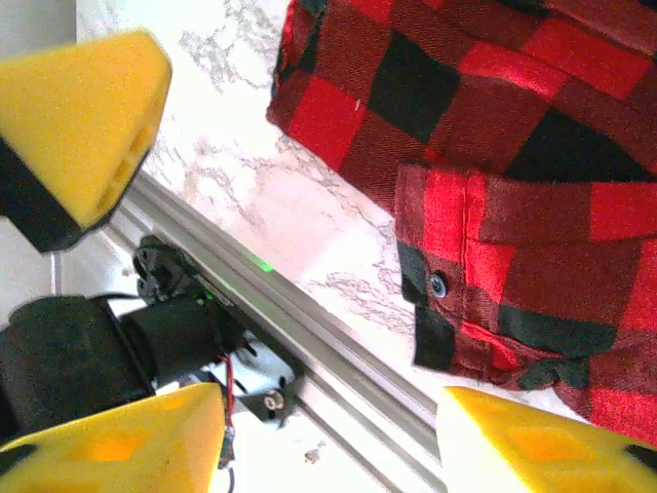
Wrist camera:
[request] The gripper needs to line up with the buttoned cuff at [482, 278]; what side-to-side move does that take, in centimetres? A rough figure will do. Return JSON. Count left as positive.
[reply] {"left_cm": -6}
